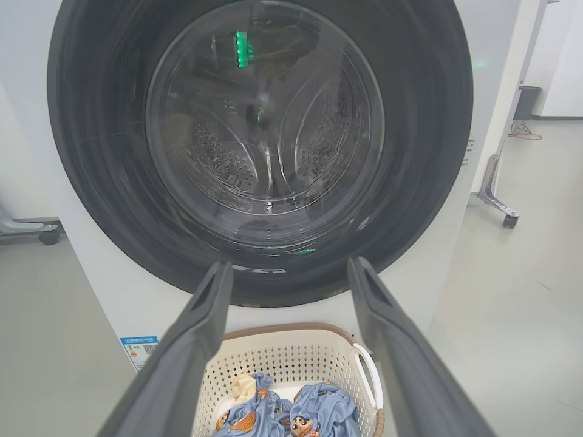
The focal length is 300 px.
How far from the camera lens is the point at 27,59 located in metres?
0.31

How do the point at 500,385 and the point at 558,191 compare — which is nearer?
the point at 500,385

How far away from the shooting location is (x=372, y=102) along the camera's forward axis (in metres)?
0.38

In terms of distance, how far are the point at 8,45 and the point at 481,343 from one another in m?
0.96

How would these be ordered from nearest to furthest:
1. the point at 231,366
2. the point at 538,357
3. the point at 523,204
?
the point at 231,366 < the point at 538,357 < the point at 523,204

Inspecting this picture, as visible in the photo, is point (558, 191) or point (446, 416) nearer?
point (446, 416)

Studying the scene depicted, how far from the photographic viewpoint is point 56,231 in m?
1.11

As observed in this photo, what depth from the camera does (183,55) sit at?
1.117ft

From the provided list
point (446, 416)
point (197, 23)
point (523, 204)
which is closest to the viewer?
point (446, 416)

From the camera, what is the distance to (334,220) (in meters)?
0.46

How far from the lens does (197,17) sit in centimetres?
31.3

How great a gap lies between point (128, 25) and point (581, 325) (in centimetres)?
107.7

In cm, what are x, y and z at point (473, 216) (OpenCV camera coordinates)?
(73.5, -0.7, 122.3)

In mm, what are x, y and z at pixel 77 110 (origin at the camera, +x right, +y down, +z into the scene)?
(-234, -118, 320)

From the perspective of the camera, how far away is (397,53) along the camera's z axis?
1.079 ft

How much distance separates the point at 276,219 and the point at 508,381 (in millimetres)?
587

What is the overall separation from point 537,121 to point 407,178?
3.52 m

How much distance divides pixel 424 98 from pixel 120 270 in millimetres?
484

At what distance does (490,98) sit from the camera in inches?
15.42

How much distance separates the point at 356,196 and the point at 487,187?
108.2 centimetres

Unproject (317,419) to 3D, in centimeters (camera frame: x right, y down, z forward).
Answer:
(4.0, 31.2, 44.6)

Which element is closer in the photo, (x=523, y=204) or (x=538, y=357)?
(x=538, y=357)

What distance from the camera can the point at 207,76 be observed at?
36.6cm
